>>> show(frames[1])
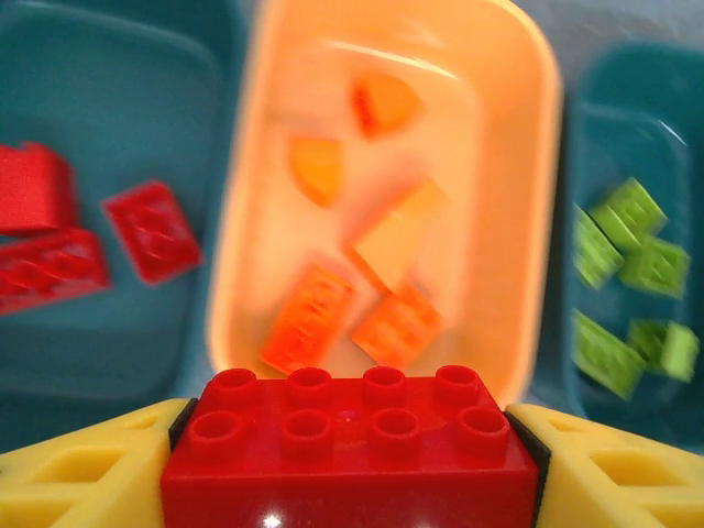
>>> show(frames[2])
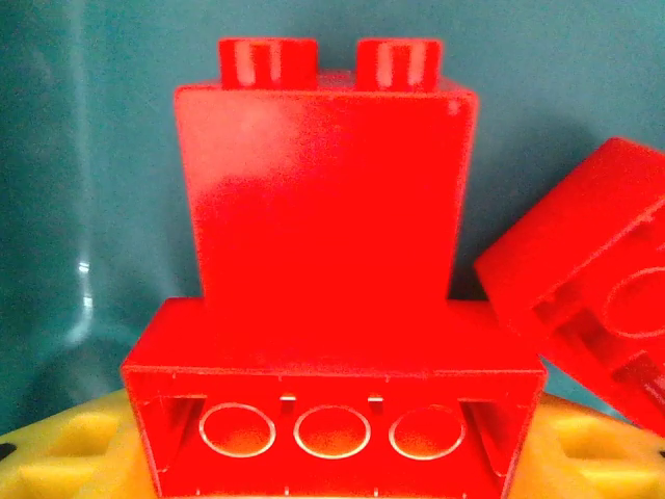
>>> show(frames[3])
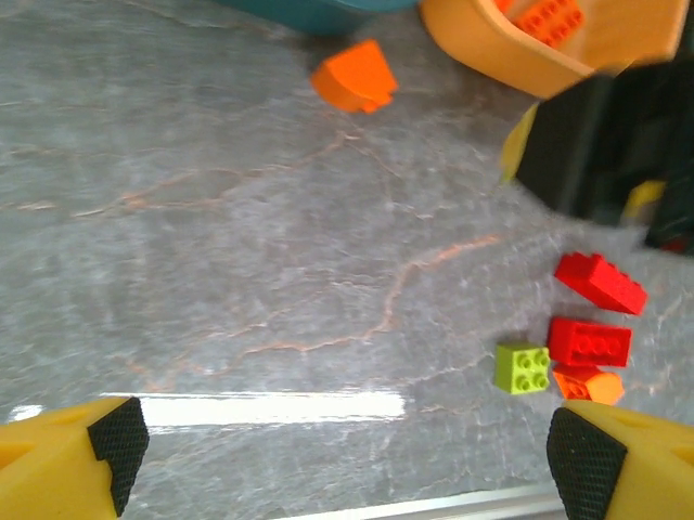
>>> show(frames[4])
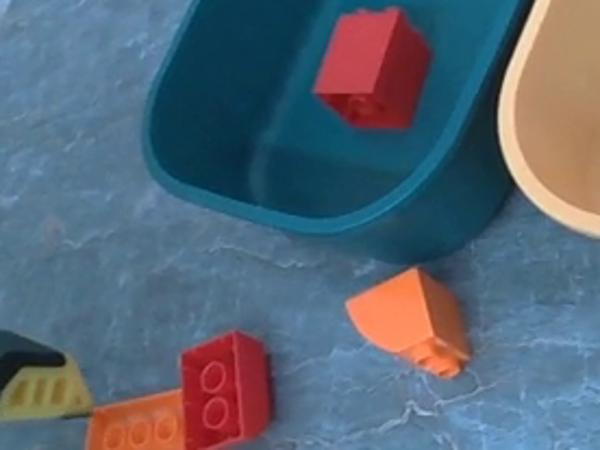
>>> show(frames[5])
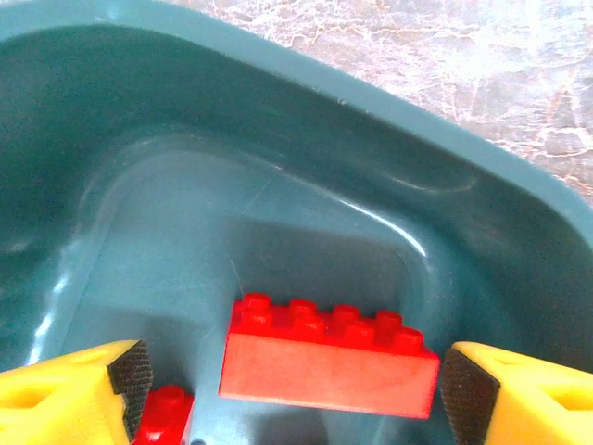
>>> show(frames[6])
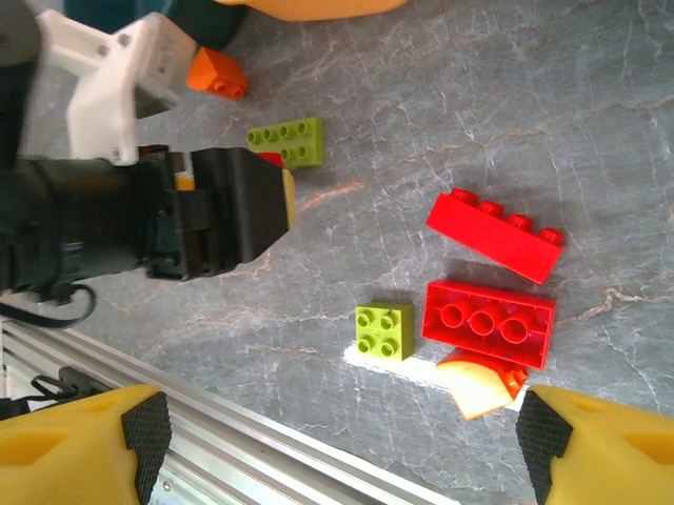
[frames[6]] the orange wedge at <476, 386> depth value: 20.6 centimetres.
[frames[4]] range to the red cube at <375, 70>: 35.4 centimetres.
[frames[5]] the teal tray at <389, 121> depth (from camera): 6.8 centimetres.
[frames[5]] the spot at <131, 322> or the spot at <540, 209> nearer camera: The spot at <540, 209>.
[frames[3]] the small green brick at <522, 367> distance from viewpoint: 29.7 centimetres.
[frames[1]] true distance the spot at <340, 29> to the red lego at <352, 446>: 25.7 centimetres.
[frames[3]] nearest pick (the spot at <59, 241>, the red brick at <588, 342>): The spot at <59, 241>.
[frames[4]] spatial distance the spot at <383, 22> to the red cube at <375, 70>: 2.3 centimetres.
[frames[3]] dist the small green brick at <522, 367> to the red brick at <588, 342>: 6.4 centimetres.
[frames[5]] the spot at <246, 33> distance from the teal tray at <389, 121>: 3.0 centimetres.
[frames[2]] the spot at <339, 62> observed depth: 6.9 centimetres.
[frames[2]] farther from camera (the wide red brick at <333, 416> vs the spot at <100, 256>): The spot at <100, 256>.
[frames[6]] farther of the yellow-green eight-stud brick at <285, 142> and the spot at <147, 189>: The yellow-green eight-stud brick at <285, 142>.
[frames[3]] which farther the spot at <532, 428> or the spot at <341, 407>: The spot at <532, 428>.
